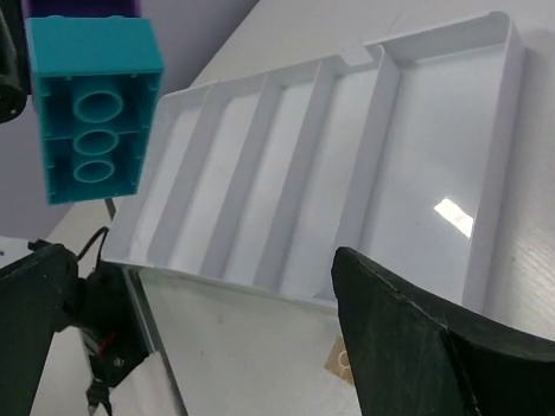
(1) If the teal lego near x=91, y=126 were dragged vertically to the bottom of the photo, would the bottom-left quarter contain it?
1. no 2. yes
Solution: 2
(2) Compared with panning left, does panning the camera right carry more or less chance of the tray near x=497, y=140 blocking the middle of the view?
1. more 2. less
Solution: 1
